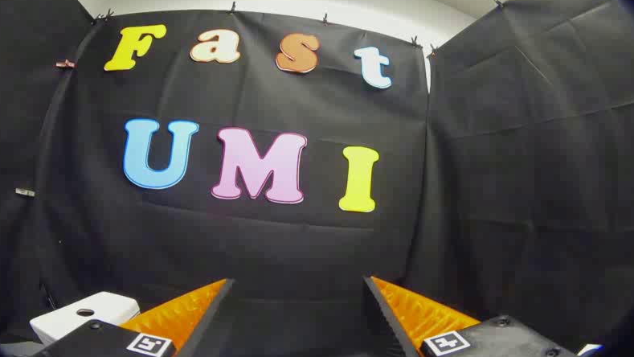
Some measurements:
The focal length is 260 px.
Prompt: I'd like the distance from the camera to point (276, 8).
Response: It's roughly 117.1cm from the lens.

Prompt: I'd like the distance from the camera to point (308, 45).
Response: It's roughly 114.9cm from the lens.

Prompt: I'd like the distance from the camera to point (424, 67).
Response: It's roughly 130.2cm from the lens.

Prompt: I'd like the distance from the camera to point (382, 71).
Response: It's roughly 122.4cm from the lens.

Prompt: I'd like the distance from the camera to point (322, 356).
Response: It's roughly 99.2cm from the lens.

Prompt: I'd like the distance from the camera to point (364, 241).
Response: It's roughly 108.4cm from the lens.

